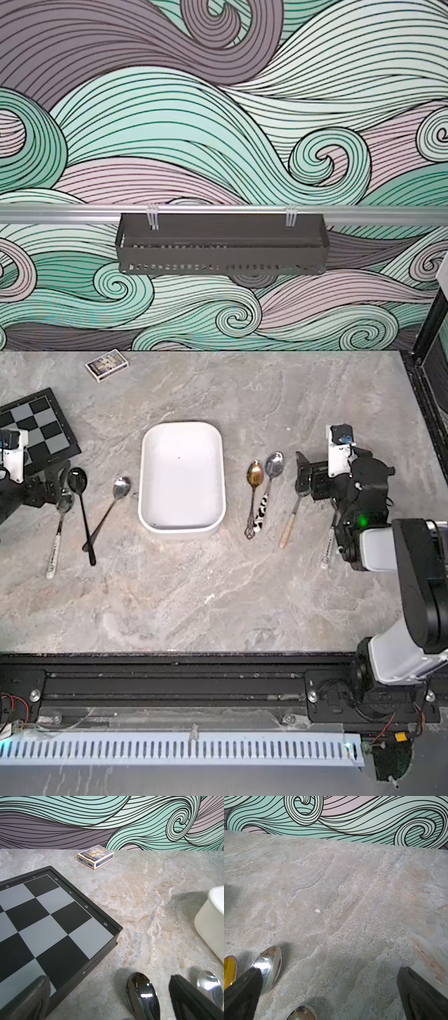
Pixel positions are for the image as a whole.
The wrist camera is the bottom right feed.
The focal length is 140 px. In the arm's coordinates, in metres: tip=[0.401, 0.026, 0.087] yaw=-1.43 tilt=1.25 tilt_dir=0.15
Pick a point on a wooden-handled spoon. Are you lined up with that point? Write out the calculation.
Wooden-handled spoon: at (302, 1013)
Going straight down, the gripper lands at: (326, 1002)
Gap right in the picture ≈ -0.023 m
Gap up in the picture ≈ -0.011 m
Picture right, in the arm's axes = (cos(yaw), sin(yaw)) = (cos(-1.43), sin(-1.43)) = (0.140, -0.990)
Picture up, in the arm's axes = (-sin(yaw), cos(yaw)) = (0.990, 0.140)
Move = gap right × picture right + gap up × picture up = -0.023 × (0.140, -0.990) + (-0.011) × (0.990, 0.140) = (-0.014, 0.021) m
New position = tip + move = (0.401, 0.026) + (-0.014, 0.021) = (0.387, 0.047) m
Distance to move = √((-0.014)² + 0.021²) = 0.025 m
Lined up (within 0.02 m)? 0.025 ≥ 0.02, so no
